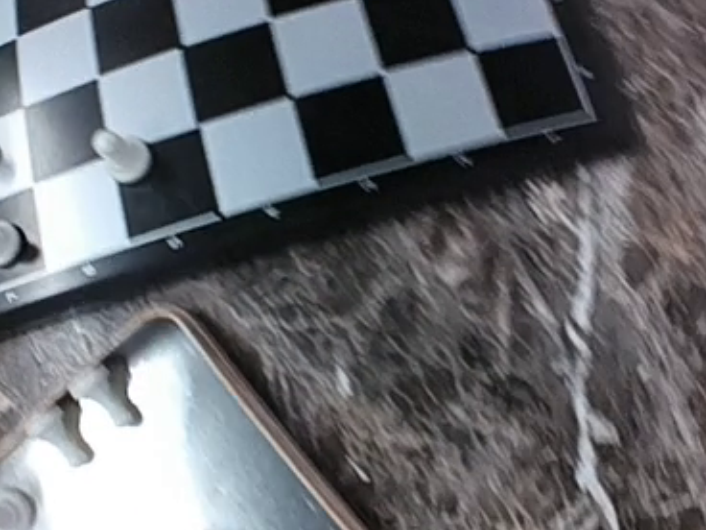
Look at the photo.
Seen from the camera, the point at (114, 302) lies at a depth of 22.3 cm.
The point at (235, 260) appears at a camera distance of 22.3 cm.
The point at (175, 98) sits 21.5 cm from the camera.
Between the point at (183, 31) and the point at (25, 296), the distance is 10.7 cm.
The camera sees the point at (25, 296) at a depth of 20.8 cm.
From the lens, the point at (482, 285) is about 21.8 cm away.
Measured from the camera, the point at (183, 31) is 21.9 cm away.
